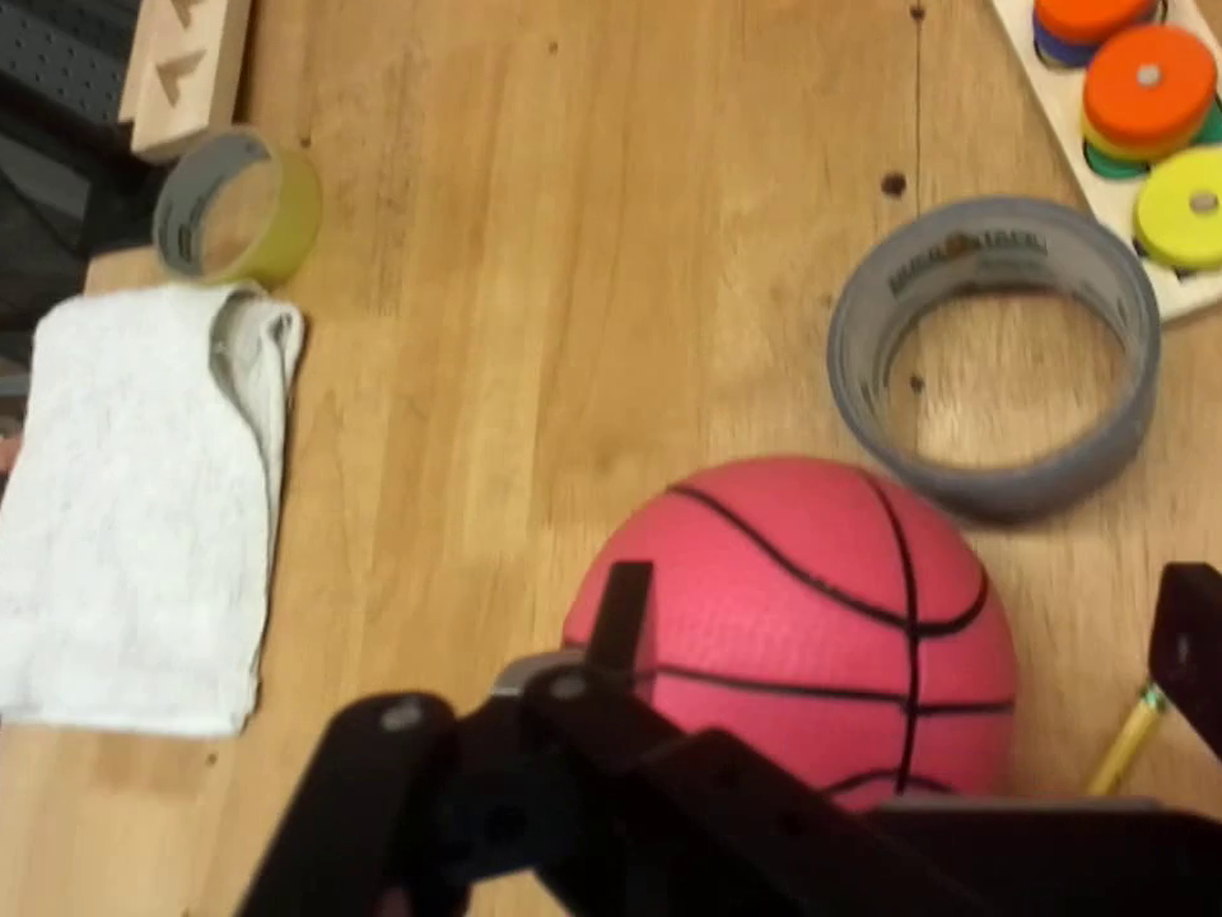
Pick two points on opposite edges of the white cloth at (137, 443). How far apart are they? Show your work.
Actual size: about 20.9 cm
Endpoints: (99, 730), (158, 287)
Size in pixels = sqrt((158 - 99)^2 + (730 - 287)^2) = 447 px
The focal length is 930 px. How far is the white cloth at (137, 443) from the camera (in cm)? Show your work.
Distance from the camera = focal length * actual size / size in pixels = 930 * 20.9 / 447 = 43.5 cm
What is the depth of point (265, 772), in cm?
38.8
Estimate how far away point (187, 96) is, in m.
0.468
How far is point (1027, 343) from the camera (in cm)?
30.3
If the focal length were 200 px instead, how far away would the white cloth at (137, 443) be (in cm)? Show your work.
Distance from the camera = focal length * actual size / size in pixels = 200 * 20.9 / 447 = 9.4 cm
